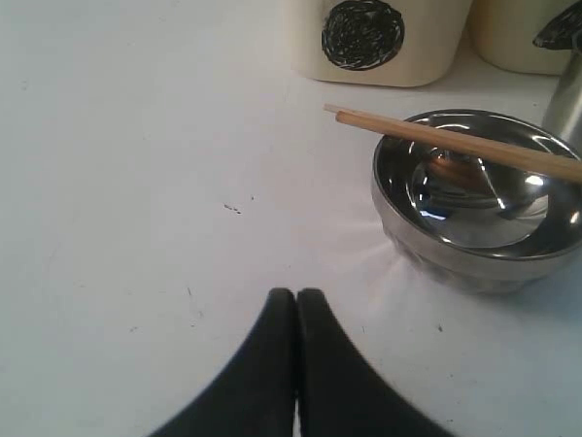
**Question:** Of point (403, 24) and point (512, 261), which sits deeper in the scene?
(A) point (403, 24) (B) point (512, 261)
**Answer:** (A)

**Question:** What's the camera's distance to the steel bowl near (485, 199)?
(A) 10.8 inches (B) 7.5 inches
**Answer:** (A)

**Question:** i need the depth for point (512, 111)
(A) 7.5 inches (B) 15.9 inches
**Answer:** (B)

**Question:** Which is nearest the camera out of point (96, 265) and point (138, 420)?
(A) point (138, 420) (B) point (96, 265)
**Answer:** (A)

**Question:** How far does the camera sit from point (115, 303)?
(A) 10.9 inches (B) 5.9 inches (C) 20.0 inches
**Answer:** (A)

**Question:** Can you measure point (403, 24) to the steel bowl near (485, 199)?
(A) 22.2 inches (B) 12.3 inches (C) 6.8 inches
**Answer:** (C)

